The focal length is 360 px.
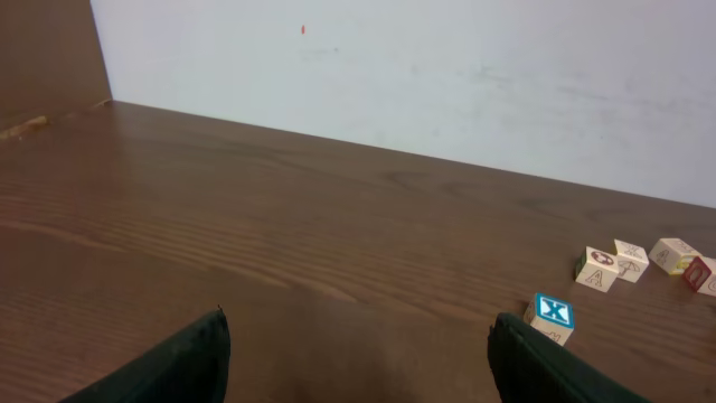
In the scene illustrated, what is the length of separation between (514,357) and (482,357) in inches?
9.11

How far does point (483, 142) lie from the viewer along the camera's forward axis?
0.58 metres

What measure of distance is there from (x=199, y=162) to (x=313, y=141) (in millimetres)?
184

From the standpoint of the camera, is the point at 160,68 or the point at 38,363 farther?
the point at 160,68

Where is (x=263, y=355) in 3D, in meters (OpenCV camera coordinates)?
(-0.072, 0.114, 0.269)

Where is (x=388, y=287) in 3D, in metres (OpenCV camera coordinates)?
(0.026, 0.080, 0.342)

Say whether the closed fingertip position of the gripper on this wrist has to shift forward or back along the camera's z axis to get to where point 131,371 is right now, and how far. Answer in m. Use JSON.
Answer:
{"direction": "back", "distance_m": 0.033}

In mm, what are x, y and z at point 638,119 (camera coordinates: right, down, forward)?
(406, -122, 526)

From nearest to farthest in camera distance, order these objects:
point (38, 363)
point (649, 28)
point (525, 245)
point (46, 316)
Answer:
point (38, 363)
point (46, 316)
point (525, 245)
point (649, 28)

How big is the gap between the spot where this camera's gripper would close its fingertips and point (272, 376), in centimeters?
19.4

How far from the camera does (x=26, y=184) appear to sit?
1.357ft

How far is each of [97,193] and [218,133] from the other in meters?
0.21

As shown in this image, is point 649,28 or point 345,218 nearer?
point 345,218

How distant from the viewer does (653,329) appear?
33.6 centimetres

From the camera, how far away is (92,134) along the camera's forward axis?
0.53 metres

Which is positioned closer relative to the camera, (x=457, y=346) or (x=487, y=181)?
(x=457, y=346)

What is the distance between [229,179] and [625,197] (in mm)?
597

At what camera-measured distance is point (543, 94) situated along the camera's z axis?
1.742 feet

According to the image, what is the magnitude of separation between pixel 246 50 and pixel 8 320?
17.83 inches

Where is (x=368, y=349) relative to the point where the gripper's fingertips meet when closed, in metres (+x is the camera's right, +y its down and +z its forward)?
(0.007, 0.082, 0.189)

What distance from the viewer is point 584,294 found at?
36.4 cm

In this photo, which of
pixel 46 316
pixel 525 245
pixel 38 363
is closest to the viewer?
pixel 38 363

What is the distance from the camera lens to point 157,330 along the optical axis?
0.904 feet

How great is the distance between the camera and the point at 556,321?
288 millimetres

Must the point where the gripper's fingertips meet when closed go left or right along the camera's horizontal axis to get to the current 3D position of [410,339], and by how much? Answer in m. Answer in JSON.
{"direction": "right", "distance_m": 0.041}

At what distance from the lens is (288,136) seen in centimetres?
61.5

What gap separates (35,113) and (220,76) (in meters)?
0.27
